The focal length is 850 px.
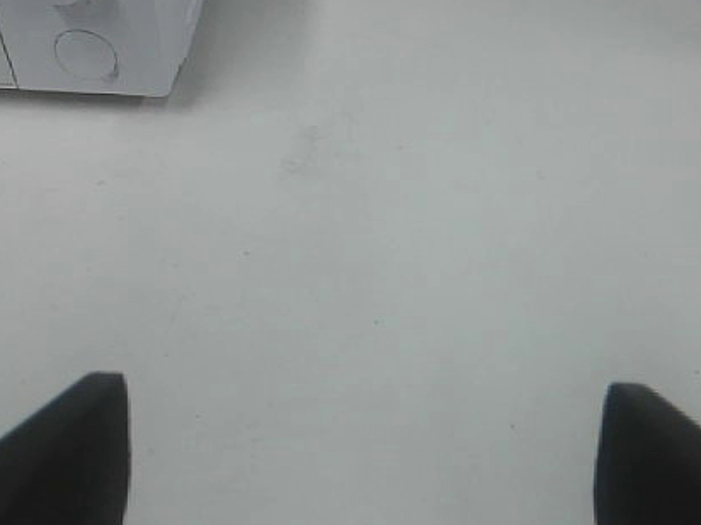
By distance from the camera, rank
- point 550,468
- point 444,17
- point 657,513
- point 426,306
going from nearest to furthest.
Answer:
point 657,513, point 550,468, point 426,306, point 444,17

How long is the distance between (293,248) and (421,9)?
9.75 inches

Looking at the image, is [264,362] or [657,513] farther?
[264,362]

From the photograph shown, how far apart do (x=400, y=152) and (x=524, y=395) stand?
0.18 meters

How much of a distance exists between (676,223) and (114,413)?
1.432 ft

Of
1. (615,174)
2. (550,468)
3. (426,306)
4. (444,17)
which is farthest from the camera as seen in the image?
(444,17)

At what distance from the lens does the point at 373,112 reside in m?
0.54

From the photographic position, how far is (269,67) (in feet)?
1.86

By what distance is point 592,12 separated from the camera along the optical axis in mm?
618

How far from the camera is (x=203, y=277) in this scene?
451mm

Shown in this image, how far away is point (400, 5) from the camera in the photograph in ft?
2.02

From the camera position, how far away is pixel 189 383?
0.41 metres

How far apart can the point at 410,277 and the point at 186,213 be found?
133mm

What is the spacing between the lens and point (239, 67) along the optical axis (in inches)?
22.26

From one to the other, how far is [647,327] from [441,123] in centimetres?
18.3

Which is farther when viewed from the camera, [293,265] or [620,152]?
[620,152]

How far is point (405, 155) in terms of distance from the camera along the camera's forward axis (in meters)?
0.51

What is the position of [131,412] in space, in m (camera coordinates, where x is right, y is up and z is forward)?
(-0.101, -0.069, 0.401)

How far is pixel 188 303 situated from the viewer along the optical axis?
1.444 ft

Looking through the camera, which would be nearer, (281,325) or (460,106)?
(281,325)

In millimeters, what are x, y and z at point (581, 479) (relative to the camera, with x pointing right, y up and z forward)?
(102, -96, 382)

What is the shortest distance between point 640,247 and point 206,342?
24.2cm

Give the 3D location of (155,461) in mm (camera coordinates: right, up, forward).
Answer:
(-86, -88, 385)
